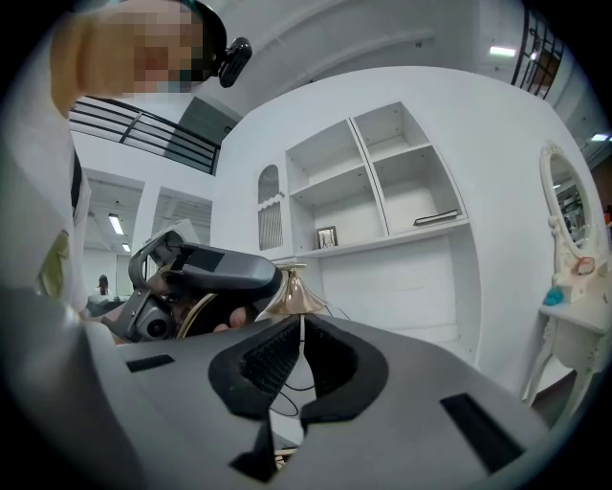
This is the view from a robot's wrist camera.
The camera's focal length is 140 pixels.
Which has more distance from the camera: point column 369, row 243 or point column 229, row 228?
Point column 229, row 228 is further.

Who's farther from the camera here, point column 379, row 177 or point column 316, row 327?
point column 379, row 177

whether point column 308, row 276 is farther from the viewer than point column 246, row 263
True or false?
true

Checking: how far is point column 369, row 209 from my camera right now, in cm?
Around 73.5 cm.

